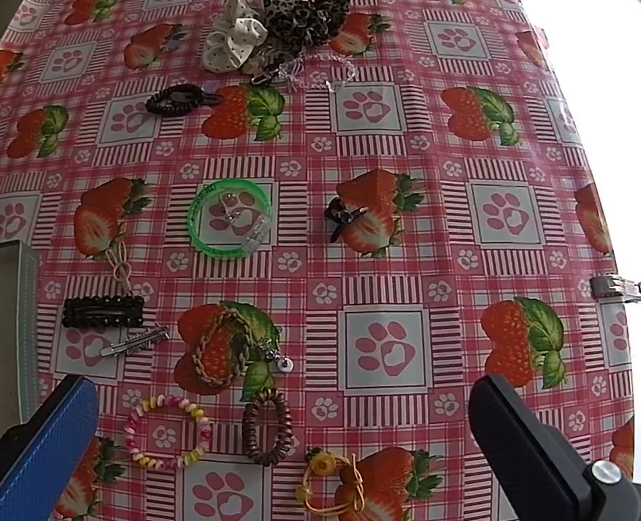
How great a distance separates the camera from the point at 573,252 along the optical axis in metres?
0.383

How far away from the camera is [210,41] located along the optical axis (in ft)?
1.448

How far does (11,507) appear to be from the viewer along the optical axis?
0.200 feet

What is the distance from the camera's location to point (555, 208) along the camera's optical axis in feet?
1.308

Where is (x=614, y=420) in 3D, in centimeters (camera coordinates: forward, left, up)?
(32.2, -27.7, -14.7)

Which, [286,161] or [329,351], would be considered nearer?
[329,351]

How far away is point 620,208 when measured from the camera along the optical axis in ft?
3.519

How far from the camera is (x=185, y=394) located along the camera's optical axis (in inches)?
13.07

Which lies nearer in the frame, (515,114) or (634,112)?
(515,114)

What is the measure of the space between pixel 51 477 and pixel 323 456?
25.8 cm

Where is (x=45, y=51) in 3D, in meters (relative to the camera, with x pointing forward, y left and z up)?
(0.486, 0.388, 0.301)

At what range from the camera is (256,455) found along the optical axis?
1.007 ft

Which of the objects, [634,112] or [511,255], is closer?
[511,255]

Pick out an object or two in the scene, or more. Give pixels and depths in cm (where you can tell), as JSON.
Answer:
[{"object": "tabletop", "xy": [437, 210], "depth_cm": 39.2}, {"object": "green bangle", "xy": [231, 219]}]

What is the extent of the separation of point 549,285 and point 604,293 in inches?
2.65

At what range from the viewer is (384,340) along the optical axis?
349mm

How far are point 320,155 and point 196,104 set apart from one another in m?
0.145

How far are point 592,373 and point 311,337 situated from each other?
0.262m
